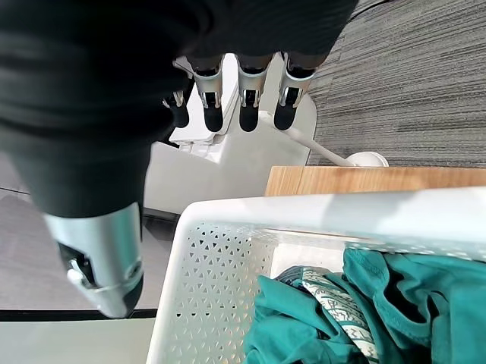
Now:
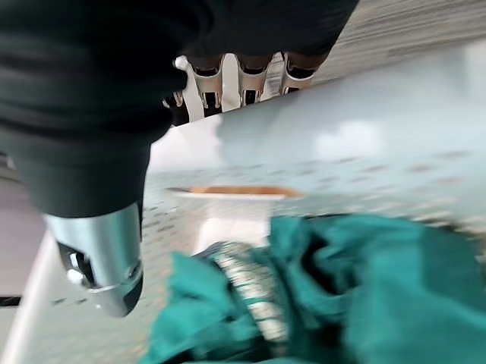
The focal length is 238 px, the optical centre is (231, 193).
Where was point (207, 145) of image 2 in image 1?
[287, 209]
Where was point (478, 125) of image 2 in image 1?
out of view
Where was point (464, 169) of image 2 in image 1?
out of view
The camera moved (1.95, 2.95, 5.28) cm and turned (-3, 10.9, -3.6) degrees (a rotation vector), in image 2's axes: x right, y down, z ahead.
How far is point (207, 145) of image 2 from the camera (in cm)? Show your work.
In image 1: (287, 209)
Lens distortion: small
Without the rotation = (287, 209) rotated by (3, -10.9, 3.6) degrees = (240, 198)
Shift in y = 198 - 145 = 53 px
Pixels from centre = 198 - 193 = 5 px
Depth = (focal length * move down - pixels from centre * move ahead) / shift = (238 * 2.95 - 5 * 5.28) / 53 = (702.1 - 26.4) / 53 = 675.7 / 53 = 12.7 cm
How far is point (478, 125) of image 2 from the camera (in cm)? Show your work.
In image 1: out of view, so can't triangulate
Depth ≈ 7.3 cm
